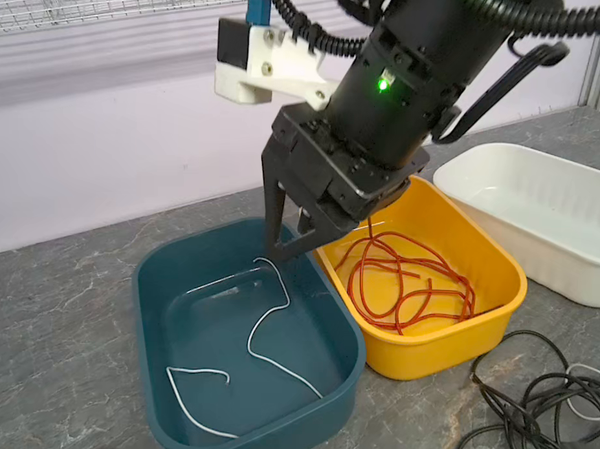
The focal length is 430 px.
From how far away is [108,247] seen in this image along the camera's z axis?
59.9 centimetres

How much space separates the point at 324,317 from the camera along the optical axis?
41.1 centimetres

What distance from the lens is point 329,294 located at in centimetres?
38.4

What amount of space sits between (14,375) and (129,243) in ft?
0.659

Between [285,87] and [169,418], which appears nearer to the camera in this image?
[285,87]

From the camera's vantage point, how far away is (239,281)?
19.78 inches

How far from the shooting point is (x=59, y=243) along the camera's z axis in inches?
24.23

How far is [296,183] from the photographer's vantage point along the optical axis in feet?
0.799

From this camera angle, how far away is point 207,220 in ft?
2.041

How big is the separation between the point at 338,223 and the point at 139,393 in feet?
0.909

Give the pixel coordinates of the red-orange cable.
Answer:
(404, 285)

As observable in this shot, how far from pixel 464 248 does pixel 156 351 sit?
1.048 feet

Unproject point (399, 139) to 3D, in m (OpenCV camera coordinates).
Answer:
(0.053, -0.041, 0.224)

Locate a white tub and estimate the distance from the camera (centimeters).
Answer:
(576, 220), 52.4 centimeters

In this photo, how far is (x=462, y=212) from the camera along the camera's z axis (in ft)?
1.503

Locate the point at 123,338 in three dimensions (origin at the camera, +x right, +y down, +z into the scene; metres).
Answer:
(-0.179, 0.110, 0.464)

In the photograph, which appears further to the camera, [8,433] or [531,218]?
[531,218]

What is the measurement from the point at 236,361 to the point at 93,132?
38.0cm

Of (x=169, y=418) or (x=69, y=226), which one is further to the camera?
(x=69, y=226)
